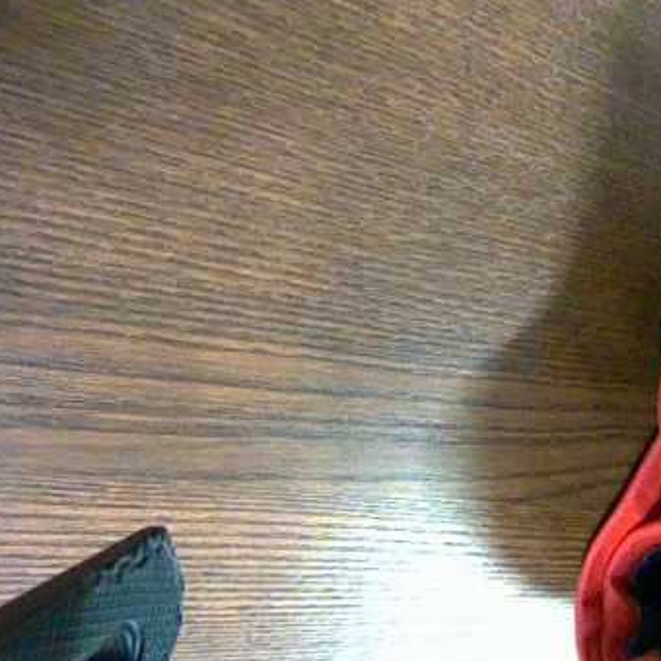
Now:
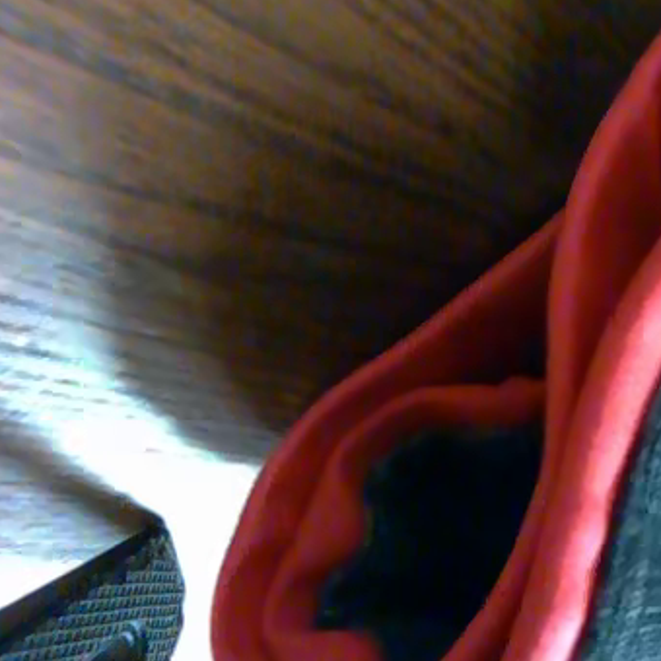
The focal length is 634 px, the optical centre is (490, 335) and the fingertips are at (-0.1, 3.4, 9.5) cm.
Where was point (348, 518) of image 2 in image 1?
[627, 606]
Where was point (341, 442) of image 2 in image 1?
[608, 569]
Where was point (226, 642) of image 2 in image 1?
out of view
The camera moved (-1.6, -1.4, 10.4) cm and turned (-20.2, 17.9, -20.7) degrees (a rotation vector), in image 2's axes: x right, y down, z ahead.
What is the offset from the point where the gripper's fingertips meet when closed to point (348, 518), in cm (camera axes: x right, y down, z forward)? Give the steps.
In image 1: (627, 606)
Lens distortion: small
Corrected for the turn = (627, 606) rotated by (20.2, -17.9, 20.7) degrees = (368, 364)
Disparity in y = 364 − 518 = -154 px
Pixels from centre = 364 − 335 = 29 px
Depth = (focal length × move down − pixels from centre × move ahead) / disparity = (634 × (-1.4) − 29 × 10.4) / (-154) = (-887.6 − 301.6) / (-154) = -1189.2 / (-154) = 7.7 cm
Right of the camera = (x − centre x) × depth / focal length = (348 − 490) × 7.7 / 634 = -1.7 cm
Down from the camera = (y − centre y) × depth / focal length = (518 − 335) × 7.7 / 634 = 2.2 cm
From the fingertips = (right, down, depth) − fingertips = (-1.7, 2.2, 7.7) − (-0.1, 3.4, 9.5) = (-1.6, -1.2, -1.8) cm
Between the fingers? maybe
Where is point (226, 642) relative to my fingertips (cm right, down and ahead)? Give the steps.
In image 1: out of view, so can't triangulate
Depth by eye ≈ 8.1 cm
Right of the camera = (x − centre x) × depth / focal length = (226 − 490) × 8.1 / 634 = -3.4 cm
Down from the camera = (y − centre y) × depth / focal length = (642 − 335) × 8.1 / 634 = 3.9 cm
From the fingertips = (right, down, depth) − fingertips = (-3.4, 3.9, 8.1) − (-0.1, 3.4, 9.5) = (-3.3, 0.5, -1.4) cm
Between the fingers? maybe
